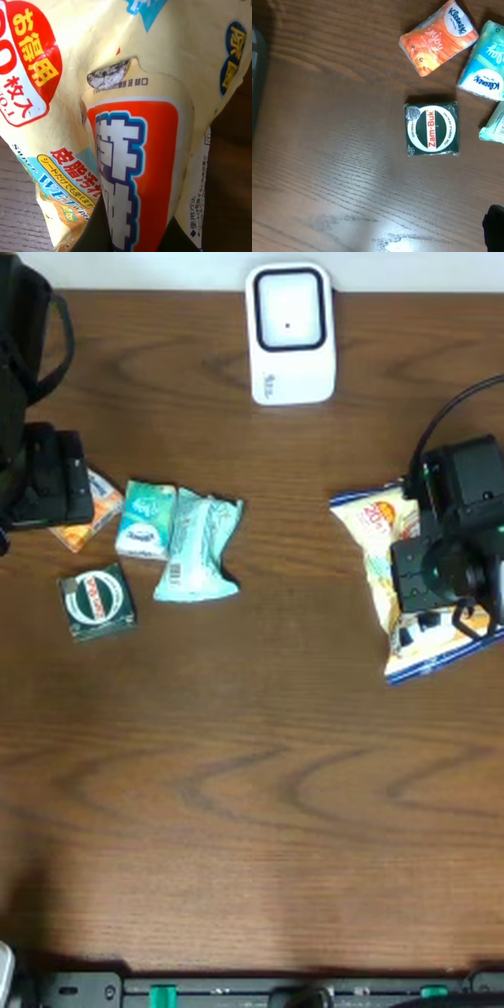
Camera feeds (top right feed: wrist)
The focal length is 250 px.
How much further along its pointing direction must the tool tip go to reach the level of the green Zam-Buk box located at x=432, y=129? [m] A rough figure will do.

0.20 metres

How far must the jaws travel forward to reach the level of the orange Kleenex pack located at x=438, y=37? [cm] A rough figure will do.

22 centimetres

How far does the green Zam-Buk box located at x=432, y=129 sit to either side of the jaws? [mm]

right 83 millimetres

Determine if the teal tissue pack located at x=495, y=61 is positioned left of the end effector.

no

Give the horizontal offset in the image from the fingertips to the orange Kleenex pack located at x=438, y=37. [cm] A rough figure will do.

right 8 centimetres

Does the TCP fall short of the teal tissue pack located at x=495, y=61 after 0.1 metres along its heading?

yes

